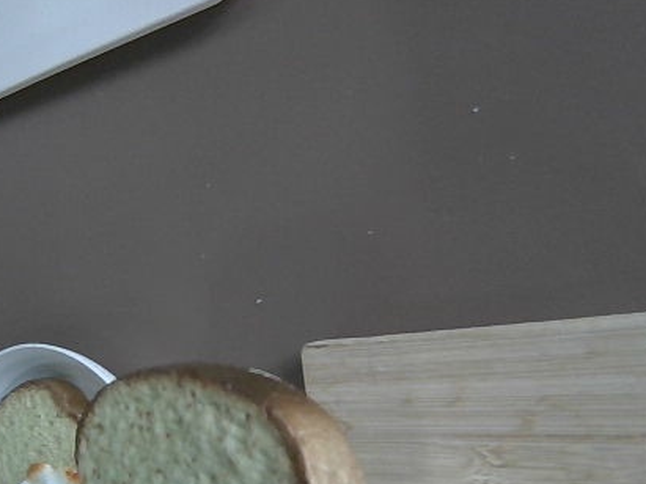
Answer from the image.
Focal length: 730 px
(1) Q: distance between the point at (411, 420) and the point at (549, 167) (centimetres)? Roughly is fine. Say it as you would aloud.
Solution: Eleven centimetres.
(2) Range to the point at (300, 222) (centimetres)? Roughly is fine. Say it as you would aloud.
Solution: Thirty-two centimetres.
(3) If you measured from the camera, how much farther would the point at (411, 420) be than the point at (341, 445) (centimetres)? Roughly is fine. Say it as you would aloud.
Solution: Thirteen centimetres.
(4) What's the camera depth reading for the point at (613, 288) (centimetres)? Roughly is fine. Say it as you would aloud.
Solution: Twenty-six centimetres.
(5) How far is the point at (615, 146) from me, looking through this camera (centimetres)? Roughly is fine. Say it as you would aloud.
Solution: Twenty-six centimetres.
